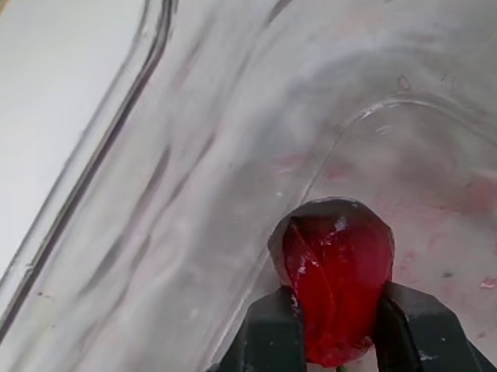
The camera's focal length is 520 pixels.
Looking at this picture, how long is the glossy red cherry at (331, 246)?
Around 3.0 cm long.

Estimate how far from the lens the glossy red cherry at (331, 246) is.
9.2 cm, roughly.

